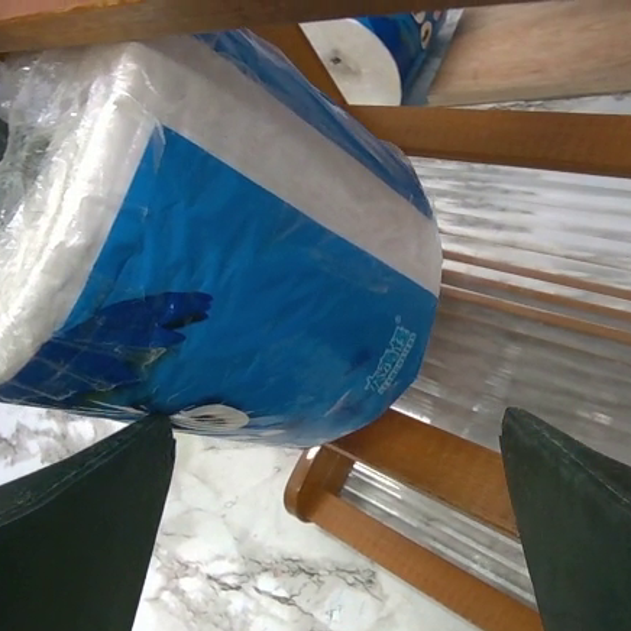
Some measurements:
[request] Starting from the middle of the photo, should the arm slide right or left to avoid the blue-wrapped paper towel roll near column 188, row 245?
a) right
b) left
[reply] a) right
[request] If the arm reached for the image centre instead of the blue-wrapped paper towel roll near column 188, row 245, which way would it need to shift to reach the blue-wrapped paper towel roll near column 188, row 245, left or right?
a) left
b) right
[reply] a) left
